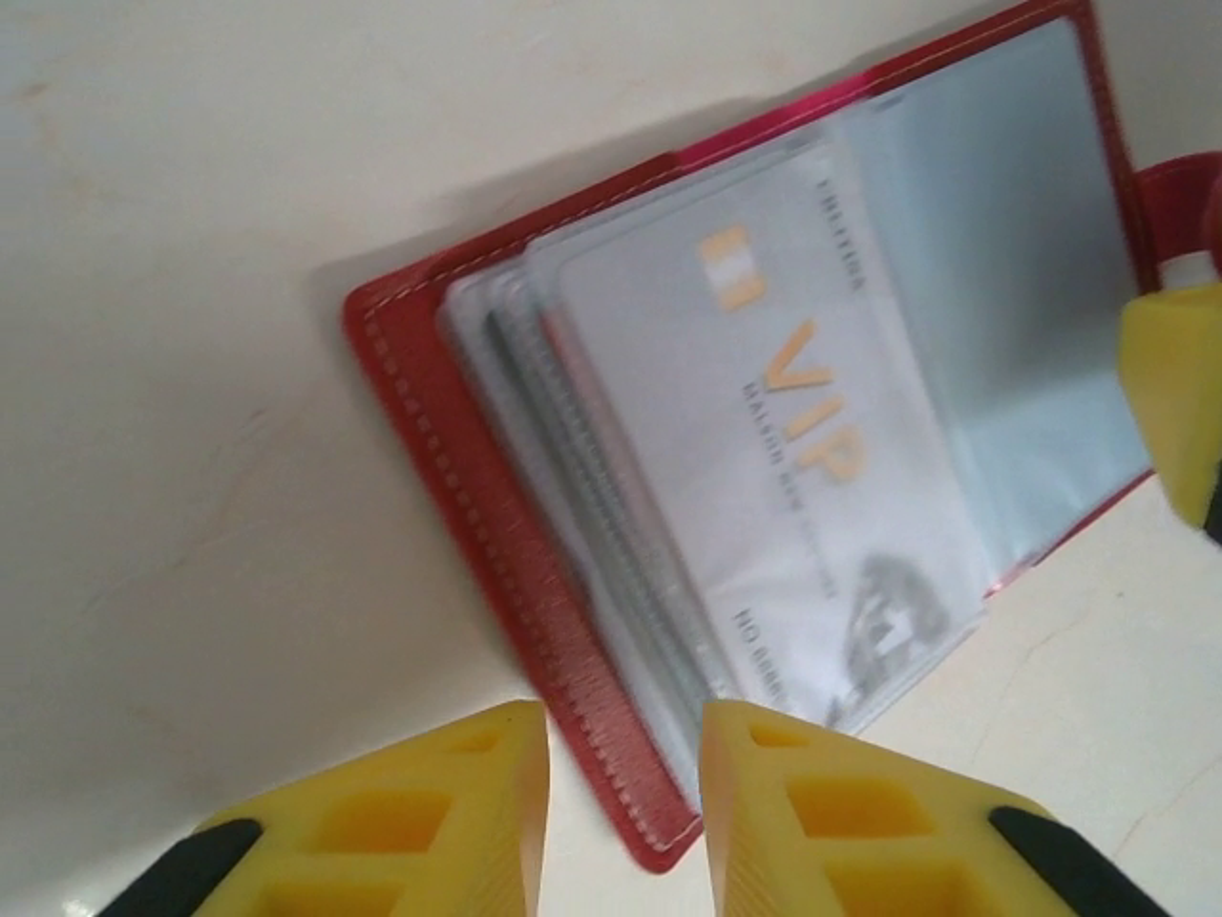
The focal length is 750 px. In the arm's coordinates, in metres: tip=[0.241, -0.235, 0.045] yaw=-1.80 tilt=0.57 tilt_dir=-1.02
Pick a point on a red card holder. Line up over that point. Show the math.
Red card holder: pixel (478, 554)
Going straight down, the gripper lands at: (548, 666)
Error right in the picture ≈ -0.011 m
Error up in the picture ≈ 0.019 m
Picture right, in the arm's axes = (cos(yaw), sin(yaw)) = (cos(-1.80), sin(-1.80)) = (-0.227, -0.974)
Picture up, in the arm's axes = (-sin(yaw), cos(yaw)) = (0.974, -0.227)
Move = error right × picture right + error up × picture up = -0.011 × (-0.227, -0.974) + 0.019 × (0.974, -0.227) = (0.021, 0.006) m
Goal = tip + move = (0.241, -0.235) + (0.021, 0.006) = (0.262, -0.229) m
Length of the move = √(0.021² + 0.006²) = 0.022 m
Already lined up (within 0.02 m)? 0.022 ≥ 0.02, so no
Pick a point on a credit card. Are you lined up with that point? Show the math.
Credit card: pixel (800, 440)
Going straight down, the gripper lands at: (548, 666)
Error right in the picture ≈ 0.042 m
Error up in the picture ≈ 0.035 m
Picture right, in the arm's axes = (cos(yaw), sin(yaw)) = (cos(-1.80), sin(-1.80)) = (-0.227, -0.974)
Picture up, in the arm's axes = (-sin(yaw), cos(yaw)) = (0.974, -0.227)
Move = error right × picture right + error up × picture up = 0.042 × (-0.227, -0.974) + 0.035 × (0.974, -0.227) = (0.025, -0.049) m
Goal = tip + move = (0.241, -0.235) + (0.025, -0.049) = (0.266, -0.284) m
Length of the move = √(0.025² + (-0.049)²) = 0.055 m
Lined up (within 0.02 m)? 0.055 ≥ 0.02, so no
